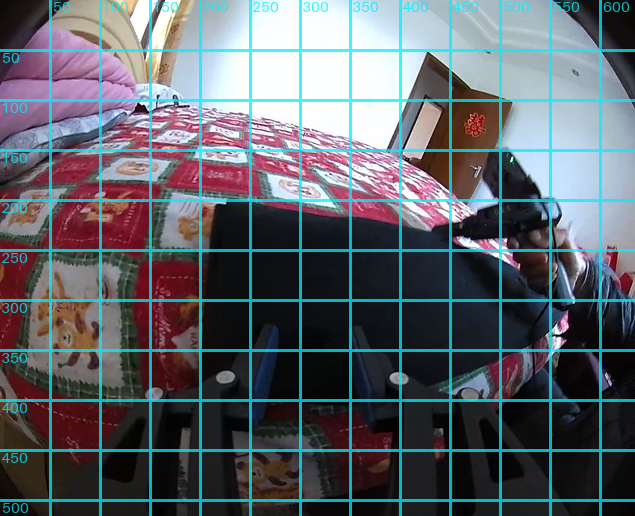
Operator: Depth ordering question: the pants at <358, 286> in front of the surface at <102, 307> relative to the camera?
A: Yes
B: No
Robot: B
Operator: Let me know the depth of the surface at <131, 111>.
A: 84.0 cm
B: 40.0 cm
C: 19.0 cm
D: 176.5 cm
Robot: B
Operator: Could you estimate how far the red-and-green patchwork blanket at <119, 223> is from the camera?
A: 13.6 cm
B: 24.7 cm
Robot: A
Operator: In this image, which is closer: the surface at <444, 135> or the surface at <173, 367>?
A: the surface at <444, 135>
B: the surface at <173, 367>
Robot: B
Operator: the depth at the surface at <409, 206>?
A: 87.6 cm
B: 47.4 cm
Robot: B
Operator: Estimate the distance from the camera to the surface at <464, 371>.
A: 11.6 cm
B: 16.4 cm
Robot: B
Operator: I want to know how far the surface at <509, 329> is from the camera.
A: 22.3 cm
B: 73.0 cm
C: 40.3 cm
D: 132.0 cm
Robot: A
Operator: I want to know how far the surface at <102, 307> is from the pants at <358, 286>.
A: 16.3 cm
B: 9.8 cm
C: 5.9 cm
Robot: A
